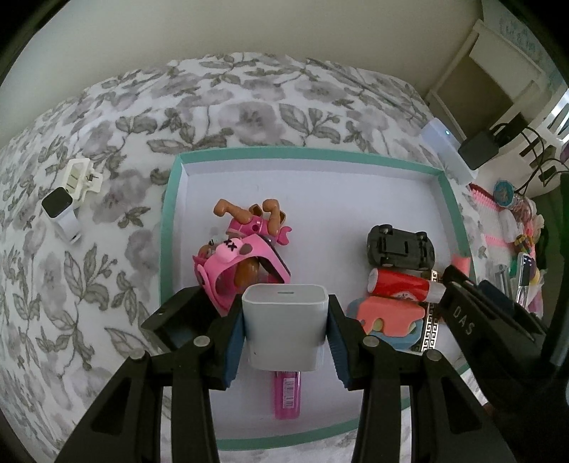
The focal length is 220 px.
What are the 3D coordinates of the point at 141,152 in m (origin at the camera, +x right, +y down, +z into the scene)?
(-0.154, -0.100, 0.186)

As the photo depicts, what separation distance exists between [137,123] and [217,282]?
231 mm

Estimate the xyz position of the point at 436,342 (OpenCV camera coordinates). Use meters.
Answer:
(0.163, 0.103, 0.173)

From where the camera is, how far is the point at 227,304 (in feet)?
0.425

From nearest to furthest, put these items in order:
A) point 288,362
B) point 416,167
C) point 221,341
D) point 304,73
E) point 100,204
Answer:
point 221,341
point 288,362
point 100,204
point 416,167
point 304,73

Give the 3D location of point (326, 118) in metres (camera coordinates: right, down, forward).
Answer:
(0.052, -0.152, 0.228)

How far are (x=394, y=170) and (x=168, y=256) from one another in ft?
0.771

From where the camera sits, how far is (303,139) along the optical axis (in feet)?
0.719

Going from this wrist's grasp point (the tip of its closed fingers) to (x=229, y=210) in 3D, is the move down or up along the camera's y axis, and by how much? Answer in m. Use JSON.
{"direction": "up", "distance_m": 0.059}

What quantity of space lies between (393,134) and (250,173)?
211 mm

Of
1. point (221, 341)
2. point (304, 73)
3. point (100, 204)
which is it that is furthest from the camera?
point (304, 73)

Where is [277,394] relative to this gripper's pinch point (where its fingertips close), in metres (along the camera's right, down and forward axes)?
(-0.004, 0.076, 0.006)

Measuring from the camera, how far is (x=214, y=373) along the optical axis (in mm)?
65

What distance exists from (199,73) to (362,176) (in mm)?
285

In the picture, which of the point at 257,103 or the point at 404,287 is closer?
the point at 404,287

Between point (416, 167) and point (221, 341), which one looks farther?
point (416, 167)

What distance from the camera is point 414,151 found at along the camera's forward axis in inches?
9.80

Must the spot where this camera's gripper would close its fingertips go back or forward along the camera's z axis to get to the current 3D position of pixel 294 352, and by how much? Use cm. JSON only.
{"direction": "back", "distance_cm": 2.8}

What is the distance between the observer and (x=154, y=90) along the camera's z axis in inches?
8.60

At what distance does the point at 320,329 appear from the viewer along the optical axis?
100mm

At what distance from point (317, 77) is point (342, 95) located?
54 mm

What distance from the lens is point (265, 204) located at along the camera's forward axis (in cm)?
16.0

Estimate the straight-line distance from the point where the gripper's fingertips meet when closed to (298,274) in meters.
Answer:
0.046

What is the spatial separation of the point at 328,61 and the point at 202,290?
427 mm

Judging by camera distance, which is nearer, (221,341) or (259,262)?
(221,341)

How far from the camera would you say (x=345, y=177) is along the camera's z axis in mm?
208

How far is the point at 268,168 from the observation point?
7.65 inches
